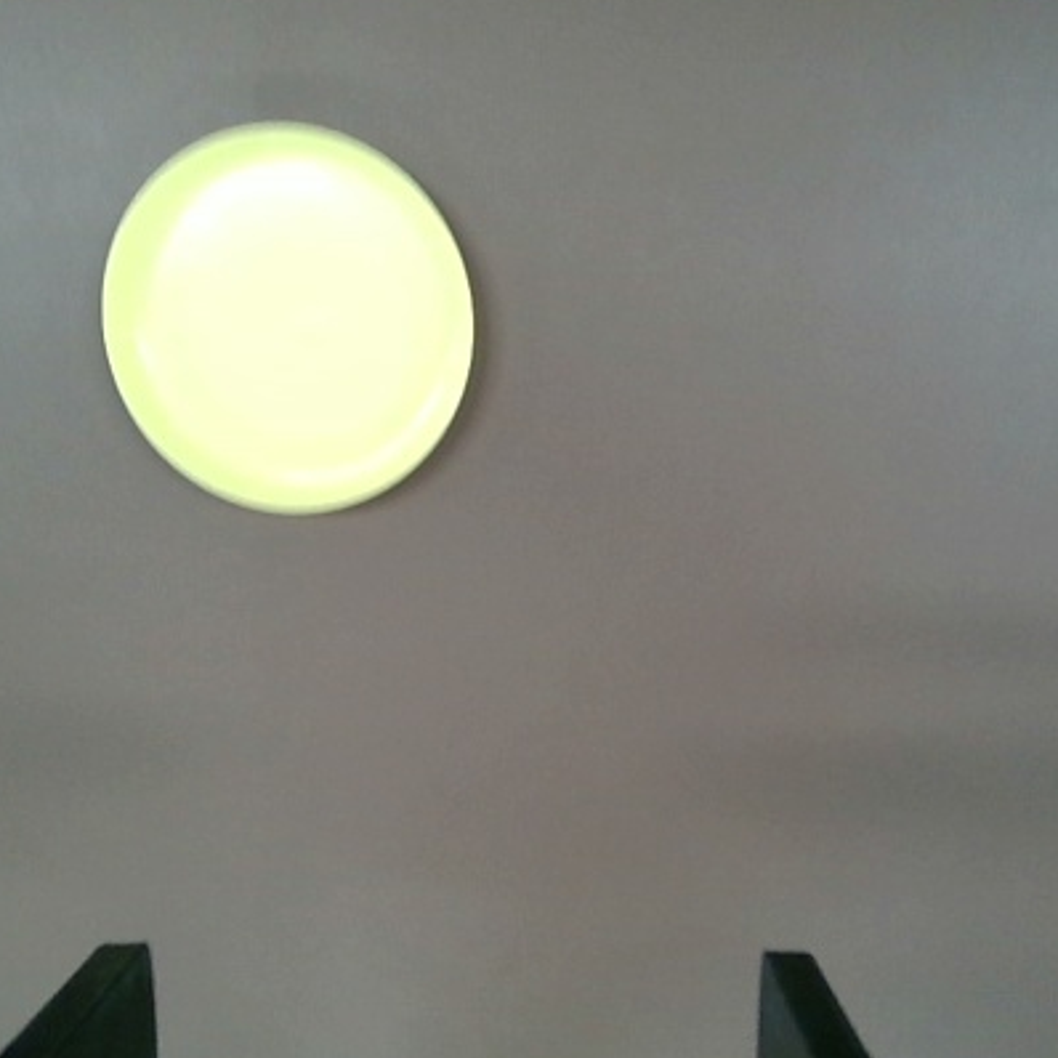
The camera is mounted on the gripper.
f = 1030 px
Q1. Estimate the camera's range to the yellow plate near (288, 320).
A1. ~0.520m

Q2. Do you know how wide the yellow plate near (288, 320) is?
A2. ~0.186m

